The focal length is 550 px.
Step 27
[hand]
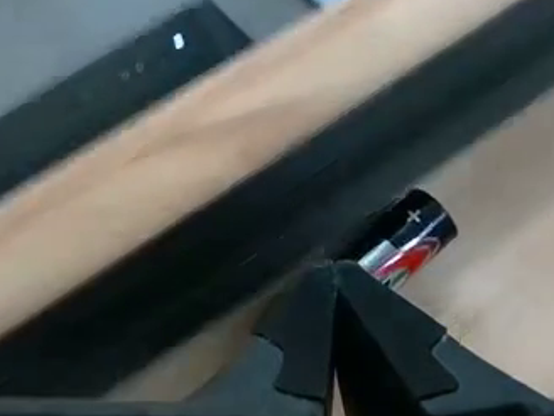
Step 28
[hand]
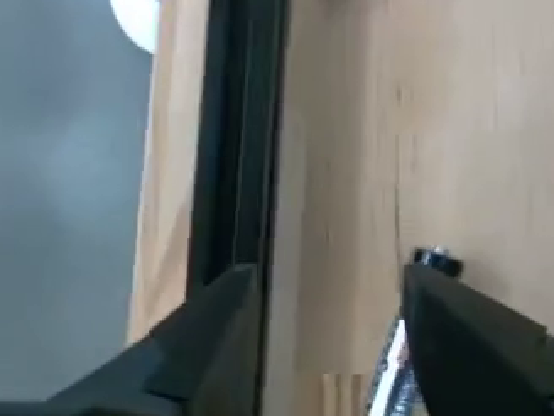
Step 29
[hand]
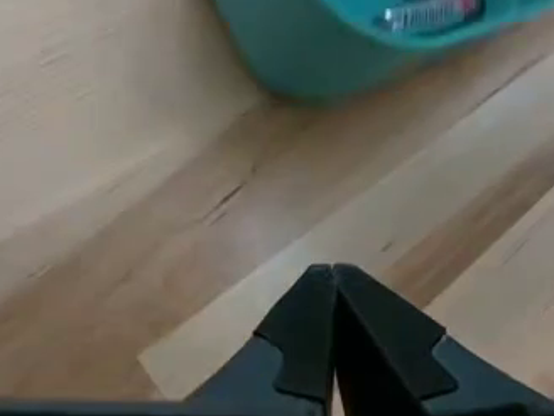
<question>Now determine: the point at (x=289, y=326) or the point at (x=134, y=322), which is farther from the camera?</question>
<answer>The point at (x=134, y=322), it's more distant.</answer>
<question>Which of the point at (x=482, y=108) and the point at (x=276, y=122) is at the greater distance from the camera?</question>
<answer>The point at (x=482, y=108) is the farther one.</answer>
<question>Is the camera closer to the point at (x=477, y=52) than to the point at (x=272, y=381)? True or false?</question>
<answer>false</answer>
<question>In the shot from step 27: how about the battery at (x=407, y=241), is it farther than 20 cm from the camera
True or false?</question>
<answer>false</answer>
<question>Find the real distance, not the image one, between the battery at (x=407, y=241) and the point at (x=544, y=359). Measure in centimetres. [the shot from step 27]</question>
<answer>Close to 4.2 cm.</answer>
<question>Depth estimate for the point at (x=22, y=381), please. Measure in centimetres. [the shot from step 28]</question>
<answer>113.9 cm or so.</answer>
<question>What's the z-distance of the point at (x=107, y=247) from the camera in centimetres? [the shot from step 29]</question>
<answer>I'd estimate 15.2 cm.</answer>
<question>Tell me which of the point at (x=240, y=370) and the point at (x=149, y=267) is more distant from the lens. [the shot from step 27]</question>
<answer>Probably the point at (x=149, y=267).</answer>
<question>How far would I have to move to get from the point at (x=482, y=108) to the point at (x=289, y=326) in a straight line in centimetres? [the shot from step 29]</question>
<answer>Around 17.2 cm.</answer>
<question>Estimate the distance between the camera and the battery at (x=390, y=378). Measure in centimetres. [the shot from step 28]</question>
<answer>Around 15.4 cm.</answer>
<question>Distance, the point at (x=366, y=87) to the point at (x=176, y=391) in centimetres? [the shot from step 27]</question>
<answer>Roughly 6.5 cm in a straight line.</answer>
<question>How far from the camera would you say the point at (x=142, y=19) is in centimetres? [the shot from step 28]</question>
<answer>It's about 110.3 cm away.</answer>
